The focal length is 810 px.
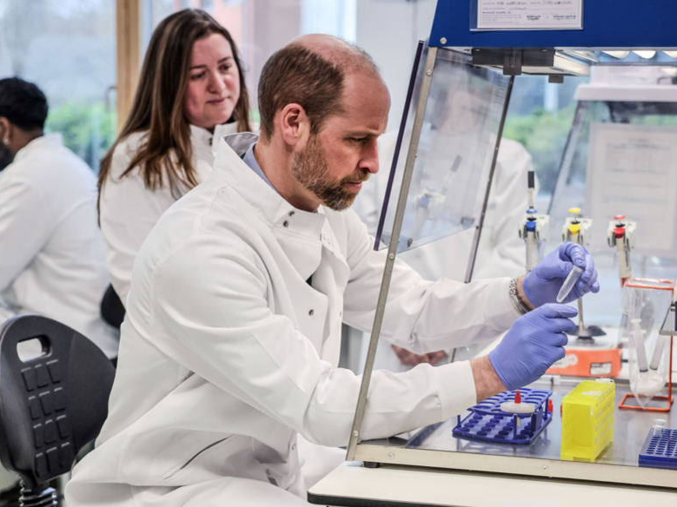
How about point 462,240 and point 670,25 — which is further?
point 462,240

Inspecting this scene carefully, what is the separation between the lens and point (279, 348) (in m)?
1.24

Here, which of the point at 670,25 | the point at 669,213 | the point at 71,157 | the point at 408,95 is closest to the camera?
the point at 670,25

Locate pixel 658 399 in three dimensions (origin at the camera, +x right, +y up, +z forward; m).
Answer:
(0.63, -0.29, 1.56)

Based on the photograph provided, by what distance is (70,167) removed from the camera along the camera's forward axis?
2809mm

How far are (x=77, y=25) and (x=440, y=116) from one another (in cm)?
287

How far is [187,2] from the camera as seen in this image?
13.0ft

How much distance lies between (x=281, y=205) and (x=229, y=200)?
9 cm

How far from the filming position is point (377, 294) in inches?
69.5

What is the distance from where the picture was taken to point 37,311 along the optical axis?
2748 mm

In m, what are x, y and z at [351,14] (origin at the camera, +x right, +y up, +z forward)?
(0.06, 1.09, 3.67)

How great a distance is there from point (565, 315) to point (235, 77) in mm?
1522

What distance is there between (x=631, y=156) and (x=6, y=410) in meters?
1.68

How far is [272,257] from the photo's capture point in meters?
1.40

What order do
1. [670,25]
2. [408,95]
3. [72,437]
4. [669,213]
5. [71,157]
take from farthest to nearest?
[71,157]
[669,213]
[72,437]
[408,95]
[670,25]

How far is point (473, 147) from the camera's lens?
179 cm

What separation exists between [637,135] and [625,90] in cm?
13

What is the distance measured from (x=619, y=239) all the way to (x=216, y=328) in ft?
2.99

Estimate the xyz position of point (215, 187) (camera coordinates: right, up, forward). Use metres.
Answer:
(-0.21, 0.12, 1.42)

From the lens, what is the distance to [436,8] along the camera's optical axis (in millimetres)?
1279

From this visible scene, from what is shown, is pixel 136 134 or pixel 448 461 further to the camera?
pixel 136 134

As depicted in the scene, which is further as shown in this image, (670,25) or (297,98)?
(297,98)

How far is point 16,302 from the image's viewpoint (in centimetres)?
283
